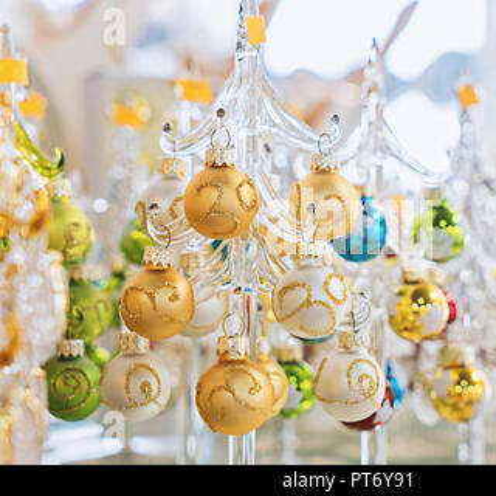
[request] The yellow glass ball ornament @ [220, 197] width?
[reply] 30 millimeters
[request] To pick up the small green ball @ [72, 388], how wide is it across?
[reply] 30 millimeters
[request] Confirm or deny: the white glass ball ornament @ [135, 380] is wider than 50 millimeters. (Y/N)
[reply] N
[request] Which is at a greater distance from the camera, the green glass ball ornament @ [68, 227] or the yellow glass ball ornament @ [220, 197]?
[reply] the green glass ball ornament
